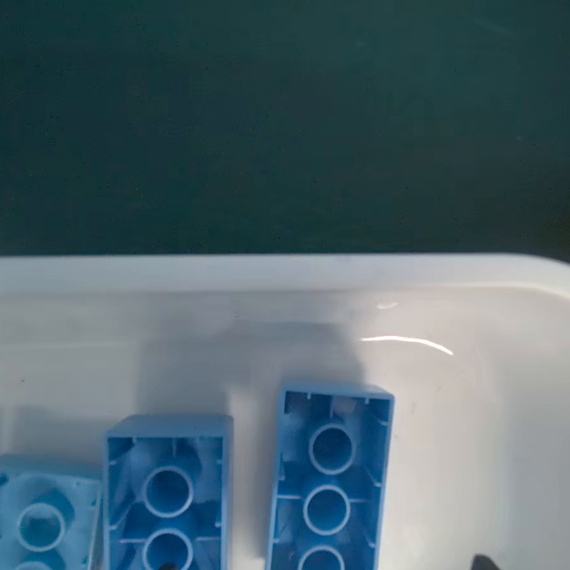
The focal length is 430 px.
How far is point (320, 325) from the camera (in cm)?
13.6
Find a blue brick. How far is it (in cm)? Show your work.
Position in the image: (167, 455)
Opposite edges: (105, 544), (226, 545)
Size in pixels = sqrt((226 - 105)**2 + (545 - 544)**2) = 121 px
Actual size ~ 3.1 cm
Distance = focal length * actual size / size in pixels = 430 * 3.1 / 121 = 11.0 cm
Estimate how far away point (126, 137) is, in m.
0.130
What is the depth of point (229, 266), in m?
0.080
